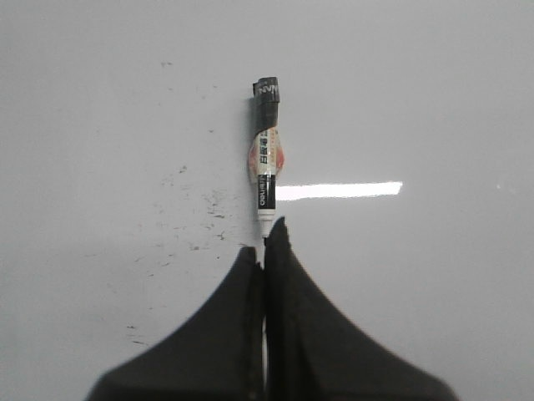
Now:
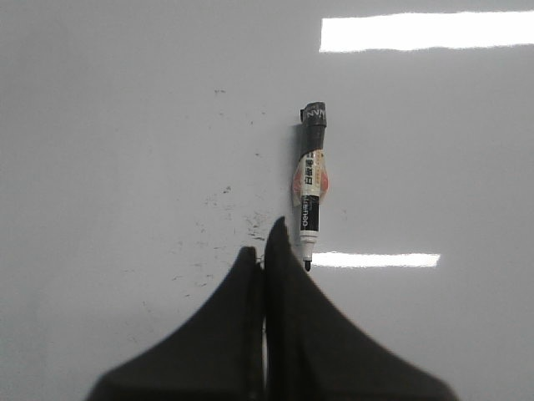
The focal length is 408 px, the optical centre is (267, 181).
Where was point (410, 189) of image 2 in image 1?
[362, 159]
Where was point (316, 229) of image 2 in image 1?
[273, 207]
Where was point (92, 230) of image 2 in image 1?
[47, 218]
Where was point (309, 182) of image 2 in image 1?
[265, 161]
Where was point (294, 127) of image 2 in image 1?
[248, 100]
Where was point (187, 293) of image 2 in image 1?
[151, 273]
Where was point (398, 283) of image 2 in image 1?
[351, 250]
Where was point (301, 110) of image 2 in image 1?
[253, 84]
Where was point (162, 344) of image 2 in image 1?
on the gripper
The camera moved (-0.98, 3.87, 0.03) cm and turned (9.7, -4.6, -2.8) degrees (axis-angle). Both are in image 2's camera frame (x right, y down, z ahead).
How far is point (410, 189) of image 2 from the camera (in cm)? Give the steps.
Same point in image 1: (362, 159)
Lens distortion: small
With the camera's turn undone = (362, 159) rotated by (-9.7, 4.6, 2.8) degrees = (397, 234)
Parallax in y = 234 − 189 = 45 px
Pixels from centre = 234 − 181 = 53 px
Depth = (focal length × move down − pixels from centre × move ahead) / parallax = (408 × 3.87 − 53 × 0.03) / 45 = (1578.96 − 1.59) / 45 = 1577.37 / 45 = 35.1 cm
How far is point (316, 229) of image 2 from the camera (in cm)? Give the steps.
Same point in image 1: (273, 207)
Lens distortion: small
With the camera's turn undone = (273, 207) rotated by (-9.7, 4.6, 2.8) degrees = (303, 279)
Parallax in y = 279 − 229 = 50 px
Pixels from centre = 279 − 181 = 98 px
Depth = (focal length × move down − pixels from centre × move ahead) / parallax = (408 × 3.87 − 98 × 0.03) / 50 = (1578.96 − 2.94) / 50 = 1576.02 / 50 = 31.5 cm
